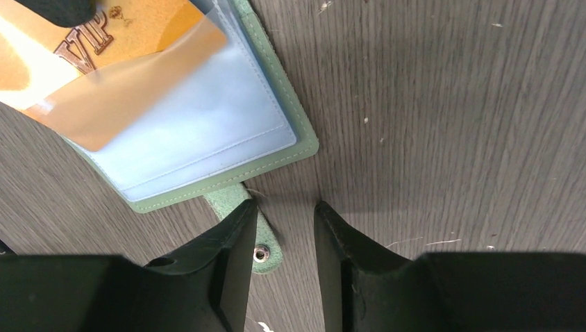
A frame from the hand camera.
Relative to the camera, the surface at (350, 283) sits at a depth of 62 millimeters.
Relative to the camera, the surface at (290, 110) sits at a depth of 115 millimeters.
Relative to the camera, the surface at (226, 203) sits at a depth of 147 millimeters.
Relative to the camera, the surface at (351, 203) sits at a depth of 146 millimeters.
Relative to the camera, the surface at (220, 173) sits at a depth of 132 millimeters.
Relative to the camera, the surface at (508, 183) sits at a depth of 133 millimeters.
